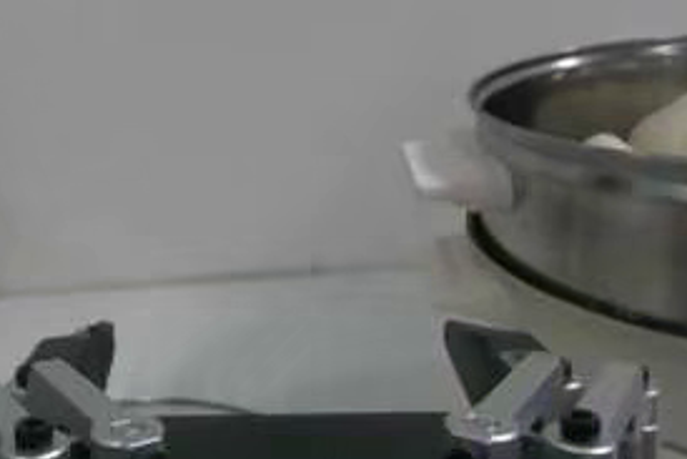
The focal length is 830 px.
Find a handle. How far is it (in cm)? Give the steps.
Position in the image: (457, 174)
Endpoints: (409, 170), (507, 170)
Size in the image = 507 - 409 = 98 px
Actual size ≈ 4.7 cm
Distance = focal length · actual size / size in the image = 830 · 4.7 / 98 = 39.8 cm
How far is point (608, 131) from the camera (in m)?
0.509
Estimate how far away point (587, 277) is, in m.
0.348
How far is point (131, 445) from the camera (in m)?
0.157
